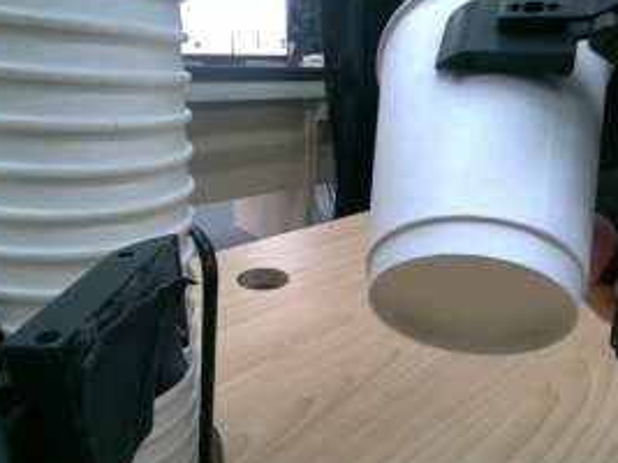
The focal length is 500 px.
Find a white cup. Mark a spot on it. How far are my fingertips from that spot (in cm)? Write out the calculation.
Where the fingertips would meet: pixel (391, 285), depth ≈ 11.4 cm
White cup: pixel (487, 137), depth ≈ 13.7 cm
Forward = object depth − fingertip depth = 13.7 − 11.4 = 2.3 cm
Right of the fingertips ≈ 2.8 cm
Down from the fingertips ≈ -3.9 cm
Total distance = √(forward² + right² + down²) = √(2.3² + 2.8² + (-3.9)²) = 5.3 cm
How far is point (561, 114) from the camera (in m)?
0.141
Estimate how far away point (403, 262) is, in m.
0.133
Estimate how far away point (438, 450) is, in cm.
28.4
